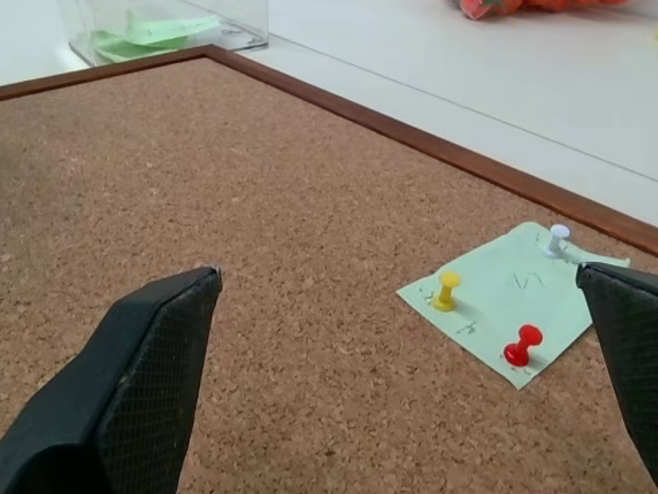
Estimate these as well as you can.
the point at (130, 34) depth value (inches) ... 15.2
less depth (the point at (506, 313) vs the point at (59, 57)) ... point at (506, 313)
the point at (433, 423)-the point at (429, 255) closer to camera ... point at (433, 423)
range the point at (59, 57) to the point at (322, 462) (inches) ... 15.9
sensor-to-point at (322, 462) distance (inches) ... 5.0
